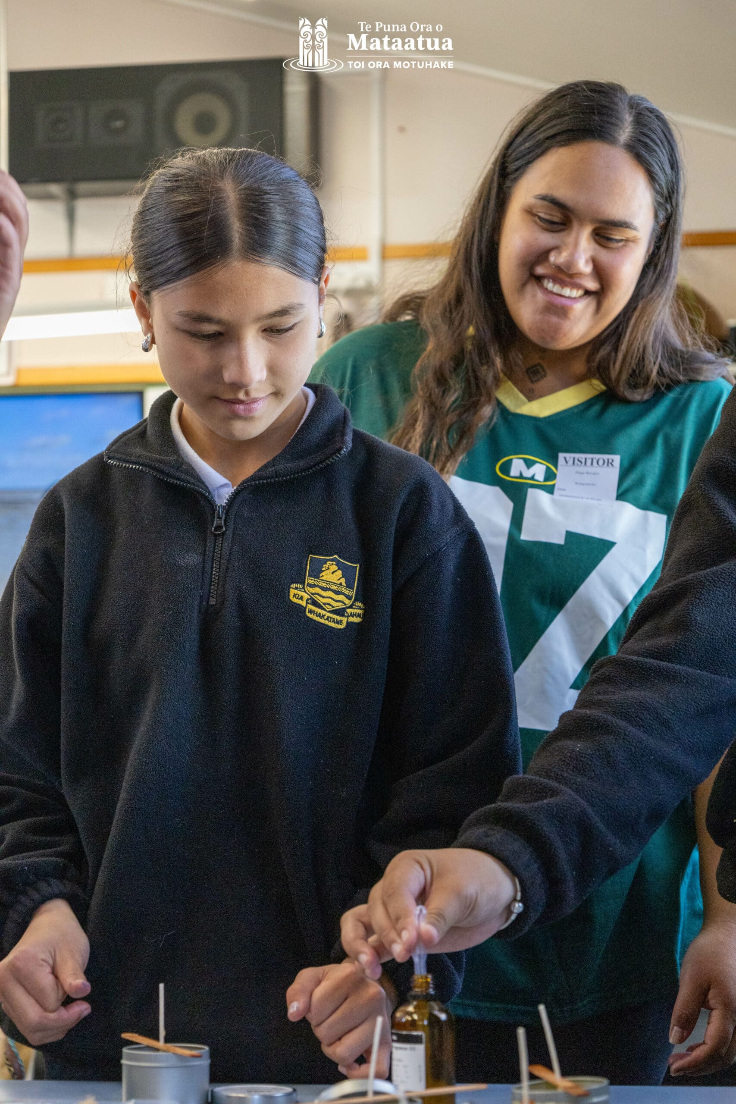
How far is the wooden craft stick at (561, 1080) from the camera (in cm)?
172.4
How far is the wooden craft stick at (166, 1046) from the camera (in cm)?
182.6
